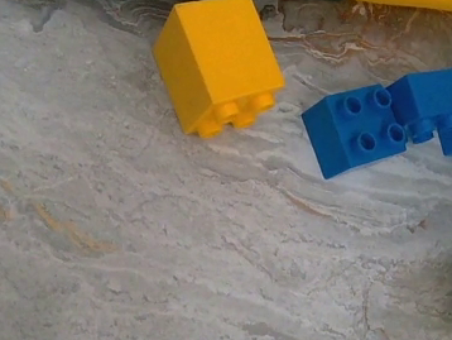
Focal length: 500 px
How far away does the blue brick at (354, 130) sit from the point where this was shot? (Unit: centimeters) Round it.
20 centimeters
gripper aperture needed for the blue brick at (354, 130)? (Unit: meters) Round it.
0.04 meters
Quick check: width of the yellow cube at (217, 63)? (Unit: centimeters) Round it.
4 centimeters
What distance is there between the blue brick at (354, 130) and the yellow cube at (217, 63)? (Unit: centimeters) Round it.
7 centimeters
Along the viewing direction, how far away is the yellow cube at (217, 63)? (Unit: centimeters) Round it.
17 centimeters
